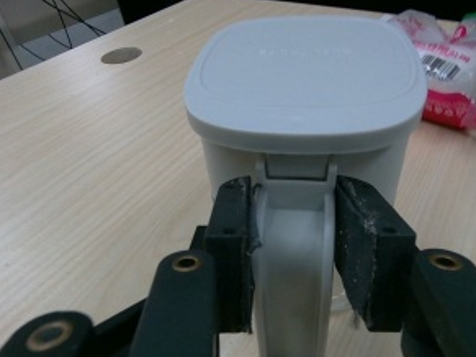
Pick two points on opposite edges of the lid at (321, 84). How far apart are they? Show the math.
Real size ≈ 6.3 cm
Opposite edges: (185, 84), (426, 84)
Size in the image = 426 − 185 = 241 px
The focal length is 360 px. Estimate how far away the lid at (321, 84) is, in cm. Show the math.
Distance = focal length × real size / size in the image = 360 × 6.3 / 241 = 9.4 cm
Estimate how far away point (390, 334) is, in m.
0.161
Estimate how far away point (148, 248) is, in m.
0.207
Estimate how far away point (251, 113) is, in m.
0.087
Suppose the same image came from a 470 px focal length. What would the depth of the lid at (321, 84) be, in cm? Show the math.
Distance = focal length × real size / size in the image = 470 × 6.3 / 241 = 12.3 cm
